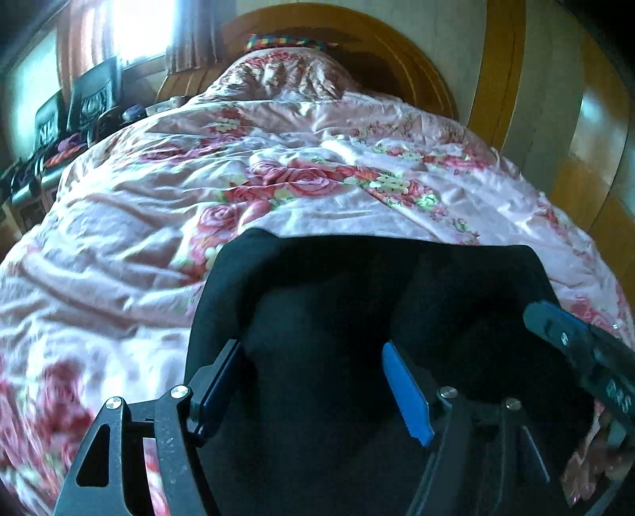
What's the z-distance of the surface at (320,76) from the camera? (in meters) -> About 0.911 meters
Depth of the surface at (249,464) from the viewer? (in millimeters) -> About 85 millimeters
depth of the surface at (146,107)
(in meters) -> About 1.147 meters
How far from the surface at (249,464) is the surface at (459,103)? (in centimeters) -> About 240.0 centimeters
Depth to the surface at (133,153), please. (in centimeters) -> About 32.5 centimeters
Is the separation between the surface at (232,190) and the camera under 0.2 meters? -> Nope
